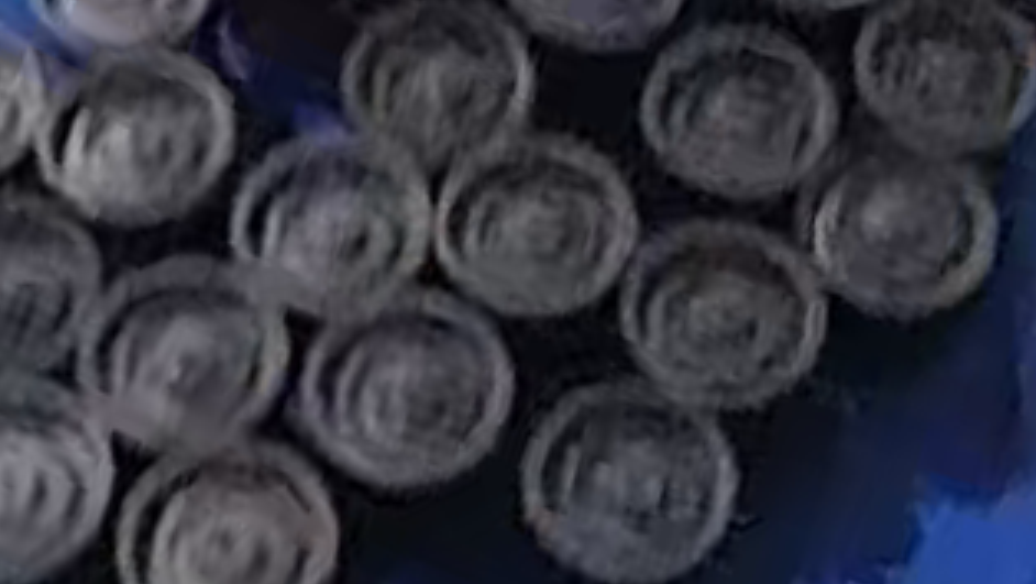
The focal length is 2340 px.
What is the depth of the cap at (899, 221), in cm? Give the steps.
Edge pixels: (799, 232), (1001, 232)
Physical span ~ 3.6 cm
Span in the image = 1001 - 799 = 202 px
Distance from the camera = focal length * physical span / span in the image = 2340 * 3.6 / 202 = 41.7 cm
